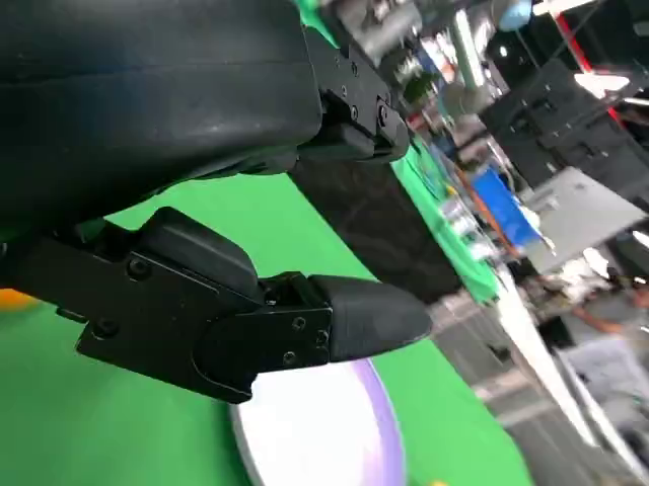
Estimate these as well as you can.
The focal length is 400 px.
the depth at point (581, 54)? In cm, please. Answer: The distance between the lens and point (581, 54) is 364.2 cm.
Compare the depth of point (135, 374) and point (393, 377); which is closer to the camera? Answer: Between point (135, 374) and point (393, 377), the one more in the foreground is point (135, 374).
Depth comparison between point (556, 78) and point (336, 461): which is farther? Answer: Ranking point (556, 78) and point (336, 461) by depth, the farther comes out as point (556, 78).
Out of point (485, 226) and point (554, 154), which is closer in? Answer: Of point (485, 226) and point (554, 154), nearest the camera position is point (485, 226).
